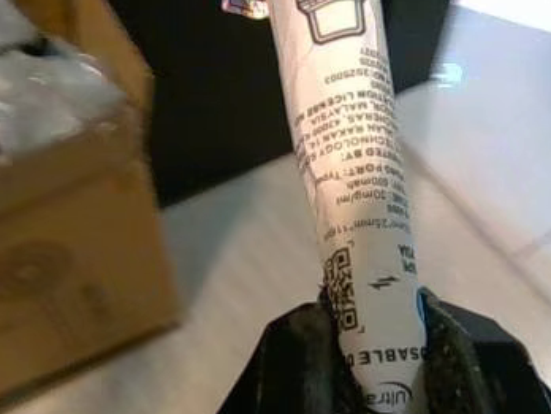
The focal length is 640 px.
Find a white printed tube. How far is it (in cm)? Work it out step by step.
Pixel: (344, 159)
Endpoints: (309, 202), (405, 189)
Apparent span = sqrt((405 - 309)^2 + (202 - 189)^2) = 97 px
True span ≈ 1.5 cm
Distance from the camera = focal length * true span / apparent span = 640 * 1.5 / 97 = 9.9 cm
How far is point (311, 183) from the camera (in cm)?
9.9
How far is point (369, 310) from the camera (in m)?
0.084
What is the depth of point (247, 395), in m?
0.071
